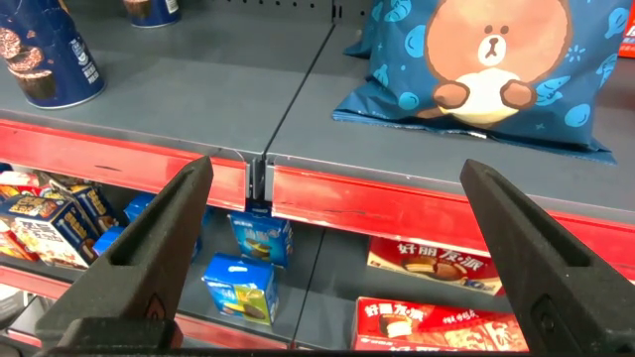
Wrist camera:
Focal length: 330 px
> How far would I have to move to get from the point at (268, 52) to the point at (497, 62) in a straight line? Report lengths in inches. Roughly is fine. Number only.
10
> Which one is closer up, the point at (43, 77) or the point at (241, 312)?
point at (43, 77)
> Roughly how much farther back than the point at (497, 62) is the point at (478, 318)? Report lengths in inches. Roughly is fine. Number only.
9
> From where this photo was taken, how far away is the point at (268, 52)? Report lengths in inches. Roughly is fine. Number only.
15
